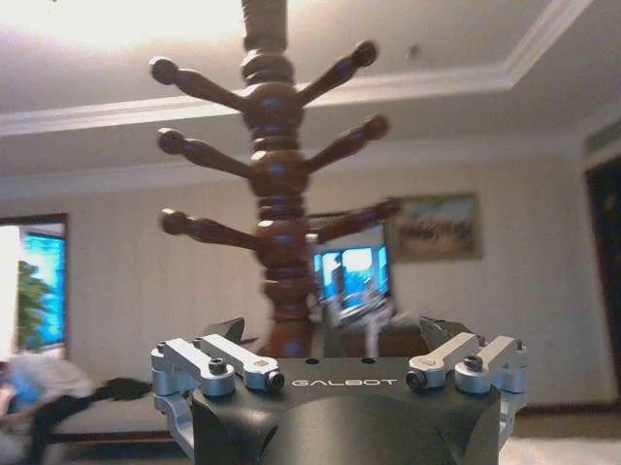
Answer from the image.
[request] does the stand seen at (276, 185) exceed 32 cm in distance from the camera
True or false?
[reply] true
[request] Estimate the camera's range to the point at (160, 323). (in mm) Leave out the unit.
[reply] 3602
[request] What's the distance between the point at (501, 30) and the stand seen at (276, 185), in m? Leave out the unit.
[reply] 2.327
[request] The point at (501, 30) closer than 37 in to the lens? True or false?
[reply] false
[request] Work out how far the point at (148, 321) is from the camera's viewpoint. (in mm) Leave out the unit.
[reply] 3612
